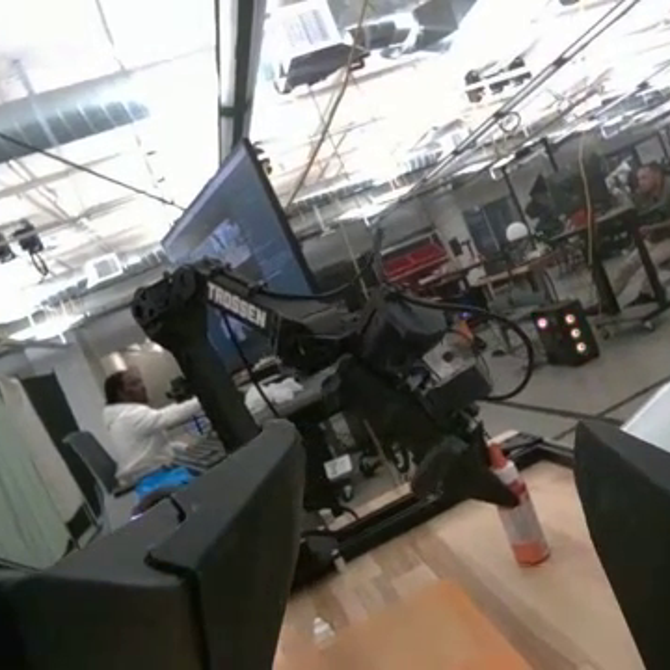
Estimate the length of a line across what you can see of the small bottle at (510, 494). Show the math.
Actual size ≈ 12.2 cm
Opposite edges: (492, 443), (536, 564)
Apparent size = √((536 - 492)² + (564 - 443)²) = 129 px
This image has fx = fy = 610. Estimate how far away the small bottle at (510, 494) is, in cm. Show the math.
Depth = focal length · actual size / apparent size = 610 · 12.2 / 129 = 57.7 cm
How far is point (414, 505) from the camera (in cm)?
81.1
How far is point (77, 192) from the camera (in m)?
4.608
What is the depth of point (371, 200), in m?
5.044
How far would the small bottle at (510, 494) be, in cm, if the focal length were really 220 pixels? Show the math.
Depth = focal length · actual size / apparent size = 220 · 12.2 / 129 = 20.8 cm
